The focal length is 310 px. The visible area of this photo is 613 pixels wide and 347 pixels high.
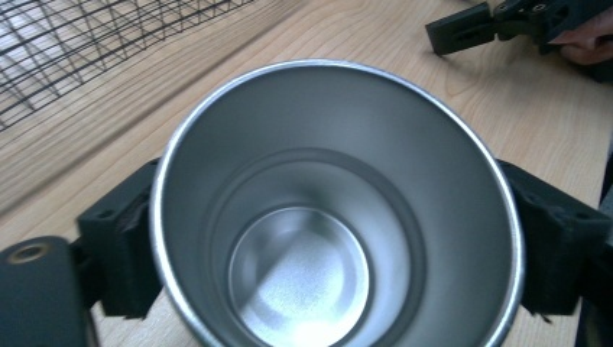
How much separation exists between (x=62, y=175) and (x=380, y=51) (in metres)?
0.206

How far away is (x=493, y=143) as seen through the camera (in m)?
0.194

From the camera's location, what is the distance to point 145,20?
0.673 ft

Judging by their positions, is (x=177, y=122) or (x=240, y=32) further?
(x=240, y=32)

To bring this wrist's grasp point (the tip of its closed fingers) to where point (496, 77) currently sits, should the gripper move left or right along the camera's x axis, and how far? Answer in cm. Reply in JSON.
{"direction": "right", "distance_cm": 12.9}

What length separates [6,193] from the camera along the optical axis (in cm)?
13.9

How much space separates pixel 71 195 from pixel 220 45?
12.4 cm

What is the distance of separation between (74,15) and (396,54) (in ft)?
0.707

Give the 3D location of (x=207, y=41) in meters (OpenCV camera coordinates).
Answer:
(-0.065, -0.087, 0.205)

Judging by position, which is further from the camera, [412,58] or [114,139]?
[412,58]

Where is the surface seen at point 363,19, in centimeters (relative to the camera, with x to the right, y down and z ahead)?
(4.4, -11.9, 24.1)

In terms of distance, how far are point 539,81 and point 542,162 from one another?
0.258 feet

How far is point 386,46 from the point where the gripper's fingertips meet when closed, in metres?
0.158

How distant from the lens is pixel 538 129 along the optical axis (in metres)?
0.206

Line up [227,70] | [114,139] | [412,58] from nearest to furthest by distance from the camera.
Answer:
[114,139] < [227,70] < [412,58]

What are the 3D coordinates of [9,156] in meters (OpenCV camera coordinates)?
(-0.141, -0.008, 0.147)

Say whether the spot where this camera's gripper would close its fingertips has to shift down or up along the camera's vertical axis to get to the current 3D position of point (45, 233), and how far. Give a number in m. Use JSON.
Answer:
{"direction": "down", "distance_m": 0.024}

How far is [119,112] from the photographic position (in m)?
0.168

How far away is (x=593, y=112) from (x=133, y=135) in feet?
0.987

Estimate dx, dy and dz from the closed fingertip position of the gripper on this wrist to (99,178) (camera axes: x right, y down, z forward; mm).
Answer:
(-109, 0, 37)

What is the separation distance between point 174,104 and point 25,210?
83mm

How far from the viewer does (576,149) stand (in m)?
0.201

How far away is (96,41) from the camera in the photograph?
0.623ft

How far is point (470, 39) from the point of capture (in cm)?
20.7

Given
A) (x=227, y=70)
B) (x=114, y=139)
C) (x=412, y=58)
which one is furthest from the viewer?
(x=412, y=58)

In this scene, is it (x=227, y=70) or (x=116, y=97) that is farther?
(x=227, y=70)

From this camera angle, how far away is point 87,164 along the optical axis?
0.495 ft
